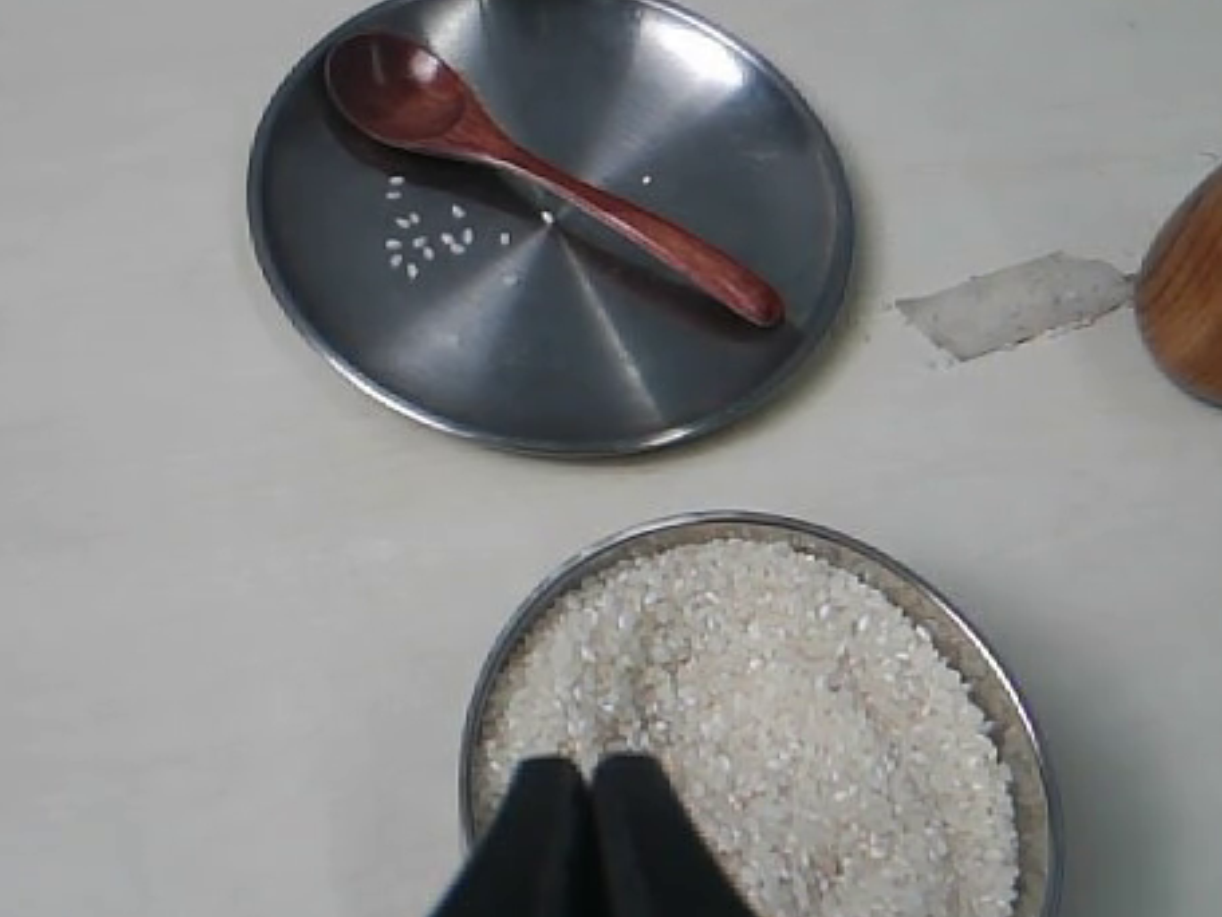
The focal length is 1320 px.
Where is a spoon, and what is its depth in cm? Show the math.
Position in the image: (395, 89)
Opposite edges: (330, 51), (778, 320)
Apparent span = sqrt((778 - 330)^2 + (320 - 51)^2) = 523 px
Physical span ≈ 17.9 cm
Distance = focal length * physical span / apparent span = 1320 * 17.9 / 523 = 45.2 cm
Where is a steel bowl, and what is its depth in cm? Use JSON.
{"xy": [907, 591], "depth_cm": 33.3}
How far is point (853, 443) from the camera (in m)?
0.43
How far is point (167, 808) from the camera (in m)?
0.34
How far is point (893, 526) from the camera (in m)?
0.41
